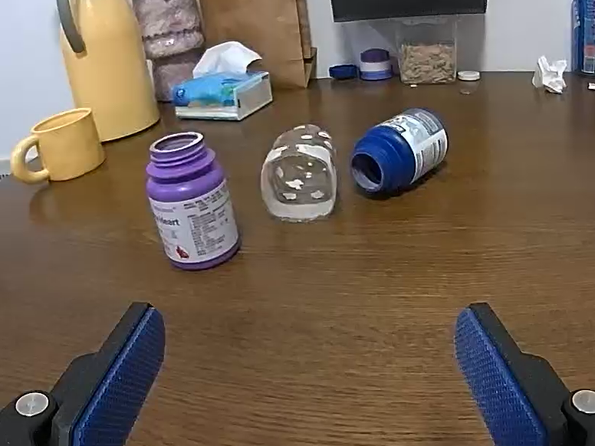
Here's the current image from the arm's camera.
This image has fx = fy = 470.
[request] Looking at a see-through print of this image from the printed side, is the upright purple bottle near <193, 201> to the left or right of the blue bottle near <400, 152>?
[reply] left
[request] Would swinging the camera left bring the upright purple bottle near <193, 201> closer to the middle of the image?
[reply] yes
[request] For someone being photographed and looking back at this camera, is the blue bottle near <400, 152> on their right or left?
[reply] left
